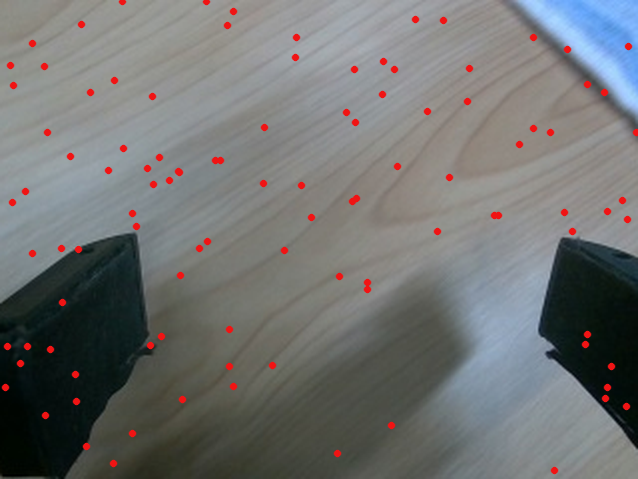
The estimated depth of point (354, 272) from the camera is 11.6 centimeters.
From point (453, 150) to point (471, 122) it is 1.1 centimeters.
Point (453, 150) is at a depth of 12.9 centimeters.
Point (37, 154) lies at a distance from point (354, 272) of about 8.8 centimeters.
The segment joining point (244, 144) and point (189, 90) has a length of 2.2 centimeters.
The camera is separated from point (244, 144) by 11.9 centimeters.
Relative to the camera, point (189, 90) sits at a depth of 12.0 centimeters.
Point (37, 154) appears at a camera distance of 10.9 centimeters.
